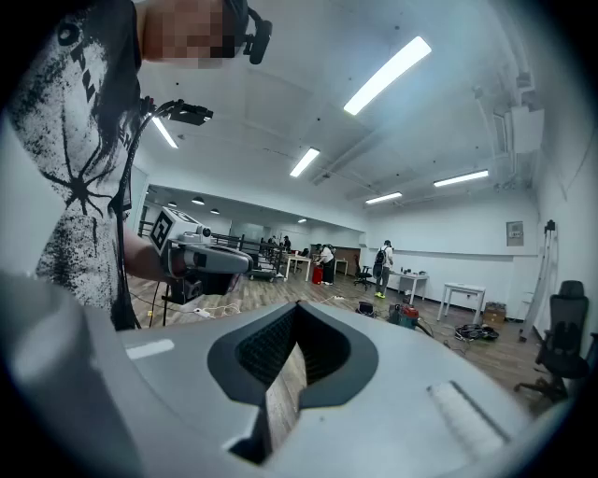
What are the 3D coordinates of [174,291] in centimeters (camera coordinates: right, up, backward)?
(-20.0, -8.9, -17.5)

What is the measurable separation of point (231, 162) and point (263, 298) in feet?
12.80

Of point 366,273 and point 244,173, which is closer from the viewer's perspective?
point 244,173

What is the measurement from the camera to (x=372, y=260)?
529.6cm

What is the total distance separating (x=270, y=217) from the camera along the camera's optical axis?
554.3 cm

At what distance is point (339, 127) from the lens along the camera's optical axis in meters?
2.45

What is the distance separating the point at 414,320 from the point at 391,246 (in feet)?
12.21

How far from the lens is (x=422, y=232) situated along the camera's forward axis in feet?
11.97

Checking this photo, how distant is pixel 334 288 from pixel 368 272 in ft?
6.12

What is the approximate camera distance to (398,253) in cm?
442.1

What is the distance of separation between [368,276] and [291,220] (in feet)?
12.12

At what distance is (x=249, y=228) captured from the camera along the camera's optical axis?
17.424ft

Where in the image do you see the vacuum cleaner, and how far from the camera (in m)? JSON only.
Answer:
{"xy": [404, 316], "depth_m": 1.600}

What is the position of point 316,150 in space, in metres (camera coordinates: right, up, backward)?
(0.299, 1.515, -2.278)

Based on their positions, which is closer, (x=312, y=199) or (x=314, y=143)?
(x=314, y=143)

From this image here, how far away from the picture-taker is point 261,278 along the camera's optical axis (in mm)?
3930

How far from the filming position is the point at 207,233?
232 millimetres

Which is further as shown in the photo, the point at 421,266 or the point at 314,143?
the point at 421,266
